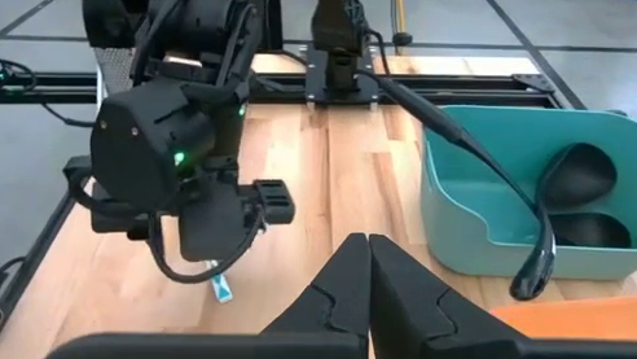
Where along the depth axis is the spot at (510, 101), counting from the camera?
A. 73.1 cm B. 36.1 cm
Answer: A
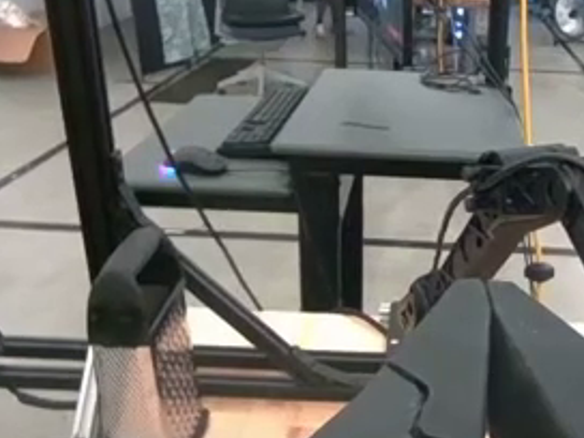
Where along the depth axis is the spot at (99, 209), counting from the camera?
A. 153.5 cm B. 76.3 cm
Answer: B
